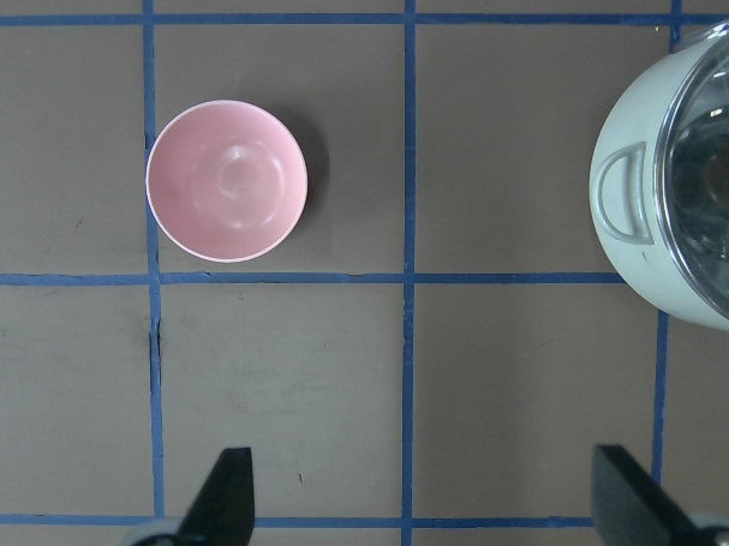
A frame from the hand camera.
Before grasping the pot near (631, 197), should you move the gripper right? yes
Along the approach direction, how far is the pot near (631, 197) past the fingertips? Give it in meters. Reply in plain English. Measured along the approach axis, the fingertips are short of the pot near (631, 197) by 0.256 meters.
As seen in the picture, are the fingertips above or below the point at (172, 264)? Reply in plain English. The fingertips appear below the point at (172, 264) in the picture.
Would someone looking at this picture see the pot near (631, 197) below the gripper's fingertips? No.
